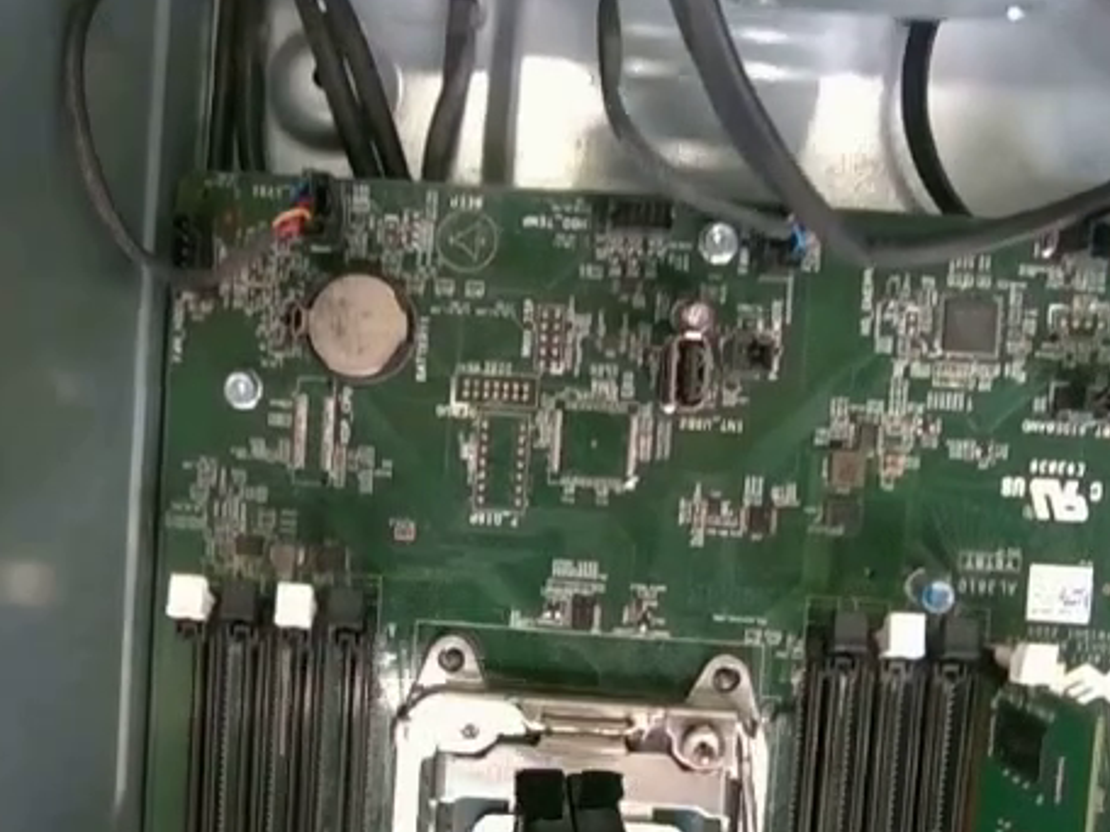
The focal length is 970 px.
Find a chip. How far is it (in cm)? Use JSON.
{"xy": [970, 317], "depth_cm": 19.3}
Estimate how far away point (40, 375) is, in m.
0.154
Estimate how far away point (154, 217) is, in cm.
18.9
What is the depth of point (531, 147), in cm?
20.8
